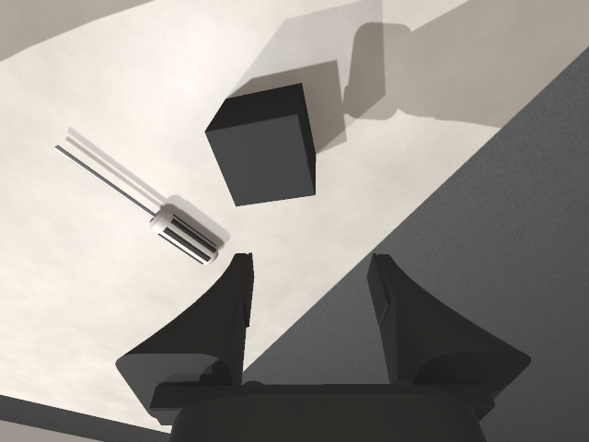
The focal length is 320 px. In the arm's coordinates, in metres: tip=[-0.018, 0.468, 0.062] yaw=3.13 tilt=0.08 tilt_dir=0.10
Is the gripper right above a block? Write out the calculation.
Block: pixel (265, 145)
Going straight down, the gripper lands at: (314, 142)
Gap right in the image ~ -0.024 m
Gap up in the image ~ 0.019 m
Image right, in the arm's axes = (cos(yaw), sin(yaw)) = (cos(3.13), sin(3.13)) = (-1.000, 0.012)
Image up, in the arm's axes = (-sin(yaw), cos(yaw)) = (-0.012, -1.000)
Move = gap right * image right + gap up * image up = -0.024 * (-1.000, 0.012) + 0.019 * (-0.012, -1.000) = (0.024, -0.019) m
Target = tip + move = (-0.018, 0.468) + (0.024, -0.019) = (0.006, 0.449) m
Distance to move = sqrt(0.024**2 + (-0.019)**2) = 0.031 m
Lined up (within 0.02 m)? 0.031 >= 0.02, so no
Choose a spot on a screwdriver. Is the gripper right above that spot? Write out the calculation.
Screwdriver: pixel (162, 222)
Going straight down, the gripper lands at: (314, 142)
Gap right in the image ~ -0.106 m
Gap up in the image ~ -0.060 m
Image right, in the arm's axes = (cos(yaw), sin(yaw)) = (cos(3.13), sin(3.13)) = (-1.000, 0.012)
Image up, in the arm's axes = (-sin(yaw), cos(yaw)) = (-0.012, -1.000)
Move = gap right * image right + gap up * image up = -0.106 * (-1.000, 0.012) + (-0.060) * (-0.012, -1.000) = (0.107, 0.059) m
Target = tip + move = (-0.018, 0.468) + (0.107, 0.059) = (0.089, 0.527) m
Distance to move = sqrt(0.107**2 + 0.059**2) = 0.122 m
Lined up (within 0.02 m)? 0.122 >= 0.02, so no
